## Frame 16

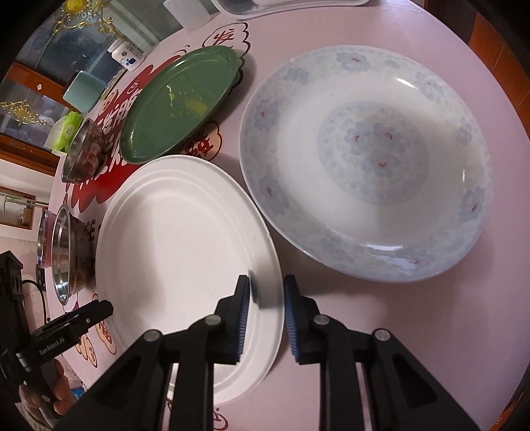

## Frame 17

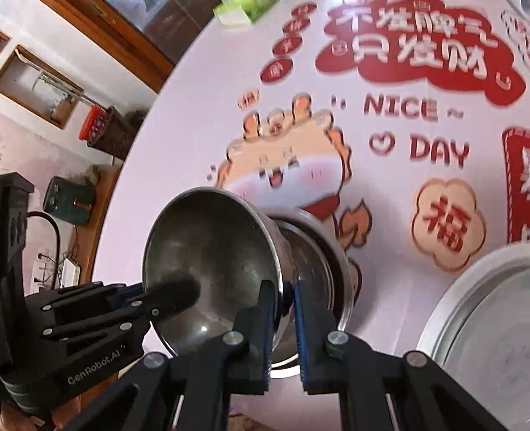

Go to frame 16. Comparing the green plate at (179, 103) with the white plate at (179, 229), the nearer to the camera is the white plate.
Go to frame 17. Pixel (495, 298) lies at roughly 15.2 cm from the camera.
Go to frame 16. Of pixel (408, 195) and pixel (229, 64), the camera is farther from pixel (229, 64).
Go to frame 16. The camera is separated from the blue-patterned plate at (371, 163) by 11.4 cm.
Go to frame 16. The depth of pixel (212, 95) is 16.7 cm.
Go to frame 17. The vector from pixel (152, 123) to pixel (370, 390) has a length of 56.5 cm.
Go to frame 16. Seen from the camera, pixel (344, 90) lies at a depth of 12.2 cm.
